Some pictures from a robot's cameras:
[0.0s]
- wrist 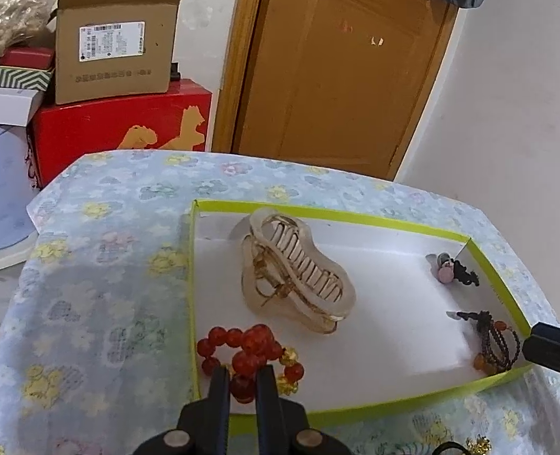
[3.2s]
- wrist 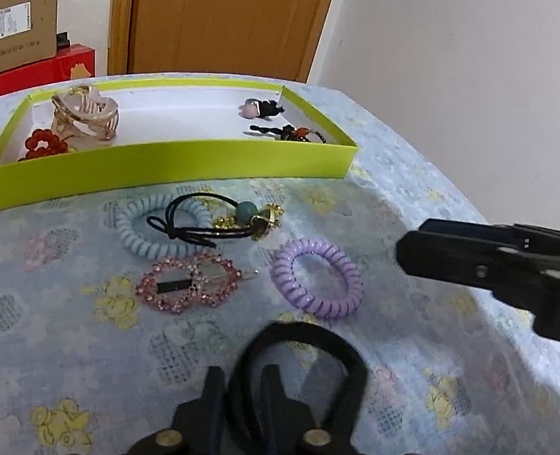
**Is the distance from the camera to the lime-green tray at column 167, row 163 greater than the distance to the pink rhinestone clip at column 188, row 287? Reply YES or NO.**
YES

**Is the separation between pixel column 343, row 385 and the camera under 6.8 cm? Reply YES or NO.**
NO

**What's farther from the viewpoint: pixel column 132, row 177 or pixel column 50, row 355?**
Probably pixel column 132, row 177.

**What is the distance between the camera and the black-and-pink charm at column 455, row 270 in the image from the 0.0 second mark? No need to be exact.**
Around 27 cm.

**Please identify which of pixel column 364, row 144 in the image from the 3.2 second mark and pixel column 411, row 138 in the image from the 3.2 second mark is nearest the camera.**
Looks like pixel column 364, row 144 in the image from the 3.2 second mark.

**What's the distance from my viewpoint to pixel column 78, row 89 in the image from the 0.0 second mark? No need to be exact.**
Roughly 52 cm from the viewpoint.

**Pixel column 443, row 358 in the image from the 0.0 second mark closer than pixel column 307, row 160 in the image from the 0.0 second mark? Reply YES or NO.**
YES

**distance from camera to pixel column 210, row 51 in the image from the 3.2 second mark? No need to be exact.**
Roughly 102 cm.

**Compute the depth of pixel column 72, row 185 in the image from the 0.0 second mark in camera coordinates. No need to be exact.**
Pixel column 72, row 185 in the image from the 0.0 second mark sits about 26 cm away.

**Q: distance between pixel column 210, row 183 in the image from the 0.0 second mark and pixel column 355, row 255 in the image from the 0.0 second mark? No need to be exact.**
Around 15 cm.

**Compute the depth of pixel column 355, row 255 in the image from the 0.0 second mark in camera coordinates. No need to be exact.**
Approximately 27 cm.

